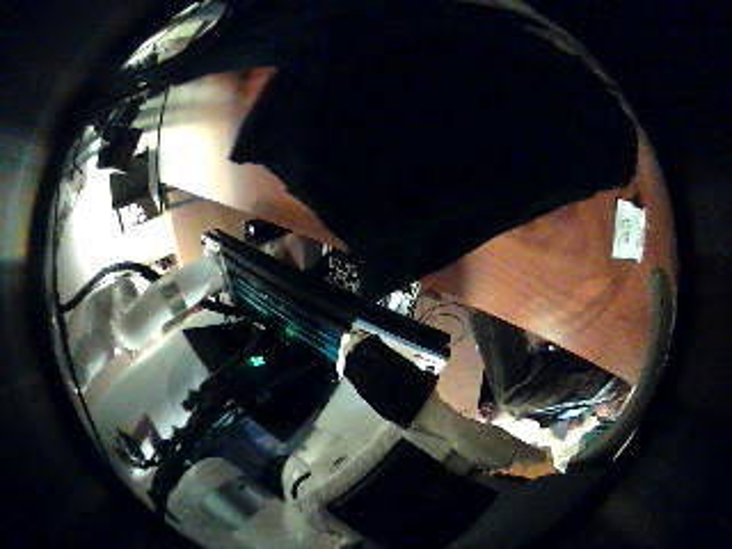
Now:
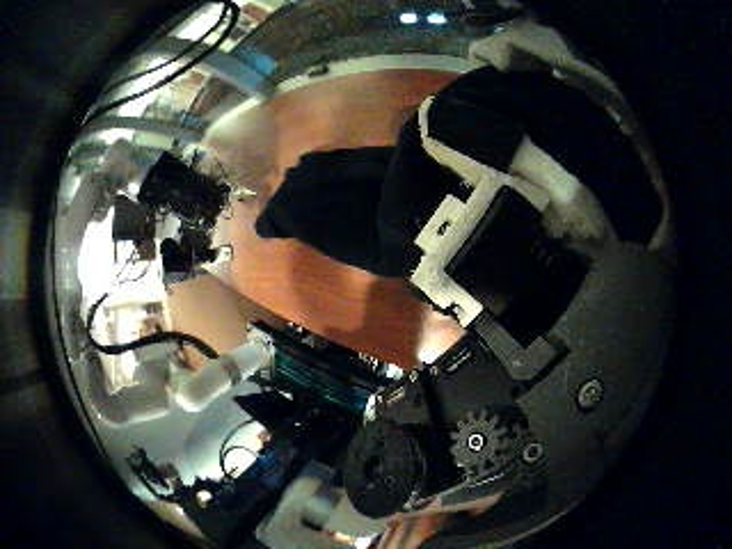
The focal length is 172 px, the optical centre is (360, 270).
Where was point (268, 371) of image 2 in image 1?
[228, 295]
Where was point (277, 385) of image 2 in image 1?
[240, 313]
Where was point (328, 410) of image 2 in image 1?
[295, 348]
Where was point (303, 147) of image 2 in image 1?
out of view
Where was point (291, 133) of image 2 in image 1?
out of view
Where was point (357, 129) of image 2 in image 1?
out of view
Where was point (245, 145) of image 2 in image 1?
out of view
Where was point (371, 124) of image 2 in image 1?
out of view
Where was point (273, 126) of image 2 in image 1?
out of view
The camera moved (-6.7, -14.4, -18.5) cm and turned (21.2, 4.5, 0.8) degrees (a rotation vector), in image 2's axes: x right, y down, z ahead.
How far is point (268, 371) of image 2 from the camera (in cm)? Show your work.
In image 1: (228, 295)
Lens distortion: too large to triangulate
Depth ≈ 50.1 cm
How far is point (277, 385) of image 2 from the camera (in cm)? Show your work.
In image 1: (240, 313)
Lens distortion: too large to triangulate
Depth ≈ 50.5 cm
